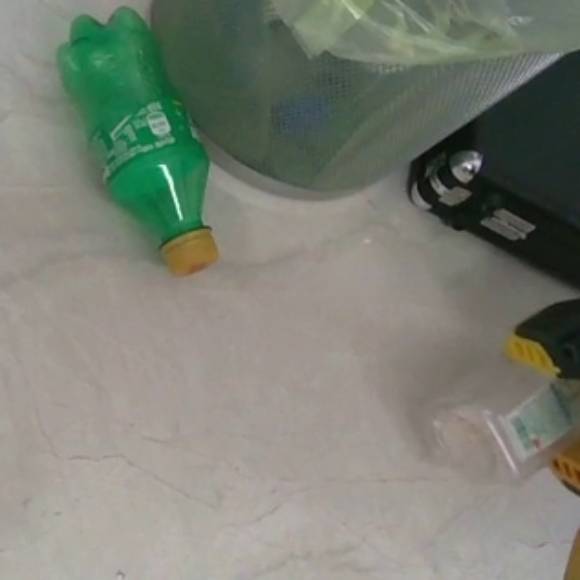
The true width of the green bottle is 5.3 cm.
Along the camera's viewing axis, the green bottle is 40.5 cm out.
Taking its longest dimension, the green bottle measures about 16.1 cm.
